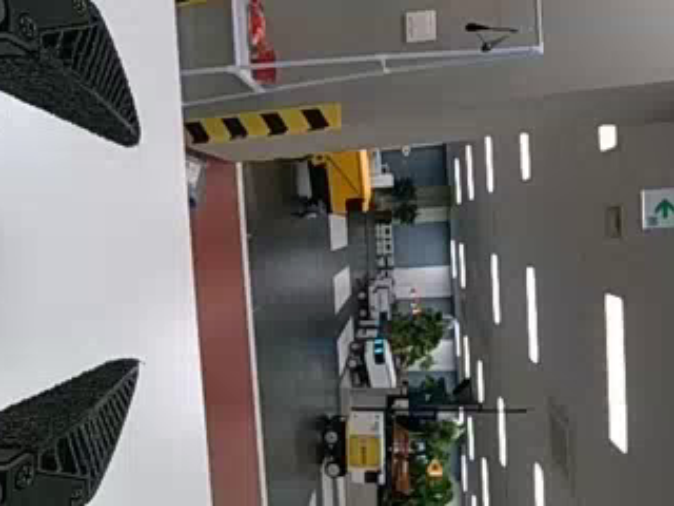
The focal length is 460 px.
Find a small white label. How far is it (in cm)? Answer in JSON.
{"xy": [664, 203], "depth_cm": 258.7}
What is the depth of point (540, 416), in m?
5.88
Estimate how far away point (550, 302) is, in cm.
534.8
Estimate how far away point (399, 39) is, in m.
1.93
